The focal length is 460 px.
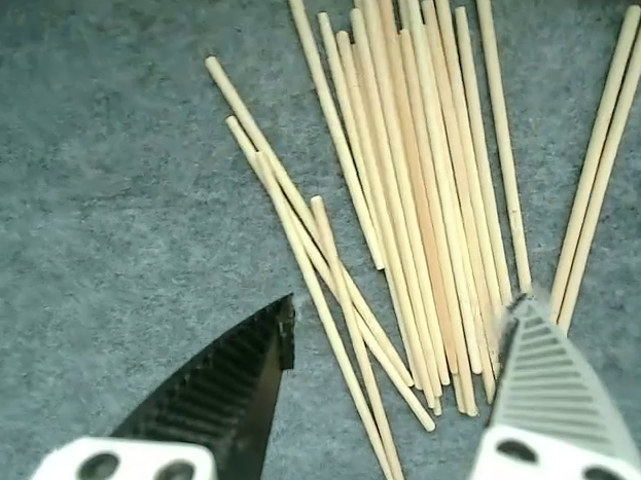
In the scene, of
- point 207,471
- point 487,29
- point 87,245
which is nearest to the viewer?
point 207,471

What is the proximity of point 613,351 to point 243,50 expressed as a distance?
23.7 cm

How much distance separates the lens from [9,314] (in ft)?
0.84

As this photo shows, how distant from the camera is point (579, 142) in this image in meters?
0.22

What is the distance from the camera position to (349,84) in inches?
8.54

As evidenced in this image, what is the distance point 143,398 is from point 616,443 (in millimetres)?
245

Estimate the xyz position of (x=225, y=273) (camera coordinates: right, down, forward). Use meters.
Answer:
(-0.050, 0.018, 0.243)

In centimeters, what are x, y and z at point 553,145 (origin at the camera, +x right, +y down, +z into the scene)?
(10.9, -4.5, 22.0)

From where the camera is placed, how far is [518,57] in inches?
8.43

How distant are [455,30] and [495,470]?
0.648ft

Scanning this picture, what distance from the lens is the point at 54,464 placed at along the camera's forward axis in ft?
0.24

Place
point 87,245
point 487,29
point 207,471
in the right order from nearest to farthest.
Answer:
point 207,471 → point 487,29 → point 87,245

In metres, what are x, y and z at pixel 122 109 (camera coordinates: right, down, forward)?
(-0.098, -0.065, 0.232)

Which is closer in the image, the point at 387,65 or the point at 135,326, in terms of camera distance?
the point at 387,65

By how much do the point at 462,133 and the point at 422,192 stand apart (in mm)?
32

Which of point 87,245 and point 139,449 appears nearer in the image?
point 139,449

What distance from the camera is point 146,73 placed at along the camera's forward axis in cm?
22.8

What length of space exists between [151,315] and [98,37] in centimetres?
14.2

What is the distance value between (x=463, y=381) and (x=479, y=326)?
0.03 metres

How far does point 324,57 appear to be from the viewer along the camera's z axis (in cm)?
22.0

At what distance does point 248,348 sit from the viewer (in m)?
0.11

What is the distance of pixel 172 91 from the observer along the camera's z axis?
229mm

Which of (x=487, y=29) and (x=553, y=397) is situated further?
(x=487, y=29)
